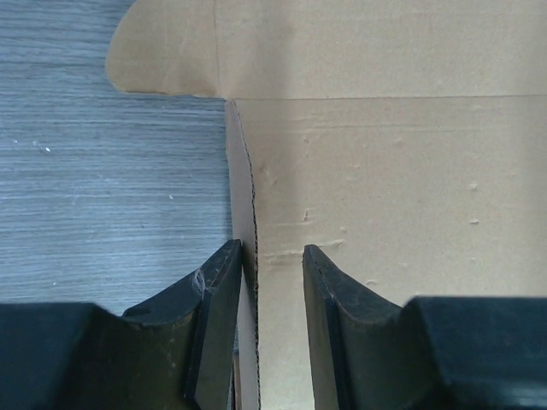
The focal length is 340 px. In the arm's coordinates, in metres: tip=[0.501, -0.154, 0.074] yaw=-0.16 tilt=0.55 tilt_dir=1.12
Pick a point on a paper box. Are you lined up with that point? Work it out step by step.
Paper box: at (386, 130)
Where the gripper would land: (255, 206)
Offset right in the picture ≈ 0.078 m
Offset up in the picture ≈ 0.043 m
Picture right, in the arm's axes = (cos(yaw), sin(yaw)) = (cos(-0.16), sin(-0.16)) = (0.987, -0.159)
Picture up, in the arm's axes = (-sin(yaw), cos(yaw)) = (0.159, 0.987)
Move = offset right × picture right + offset up × picture up = 0.078 × (0.987, -0.159) + 0.043 × (0.159, 0.987) = (0.084, 0.030) m
Goal = tip + move = (0.501, -0.154) + (0.084, 0.030) = (0.585, -0.124) m
Distance to move = √(0.084² + 0.030²) = 0.089 m
Lined up (within 0.02 m)? 0.089 ≥ 0.02, so no
